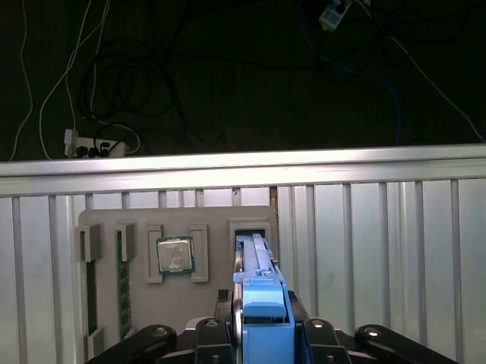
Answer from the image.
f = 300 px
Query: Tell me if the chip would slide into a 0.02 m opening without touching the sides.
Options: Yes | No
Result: No
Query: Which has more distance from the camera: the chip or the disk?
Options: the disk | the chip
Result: the chip
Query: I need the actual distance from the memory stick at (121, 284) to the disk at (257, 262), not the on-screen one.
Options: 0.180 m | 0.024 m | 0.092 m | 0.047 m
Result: 0.180 m
